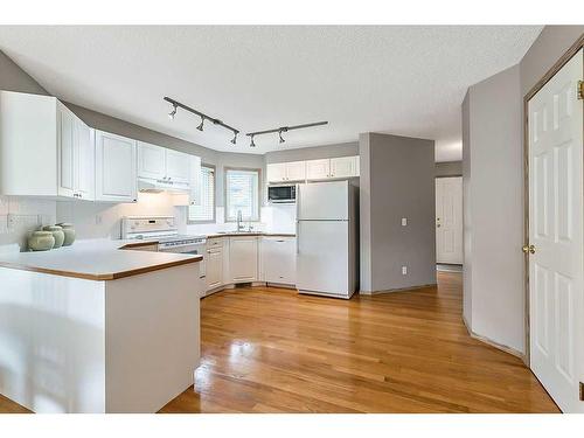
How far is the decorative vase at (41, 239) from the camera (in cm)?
230.1
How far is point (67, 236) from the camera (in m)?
2.678
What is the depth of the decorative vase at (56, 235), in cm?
248.0
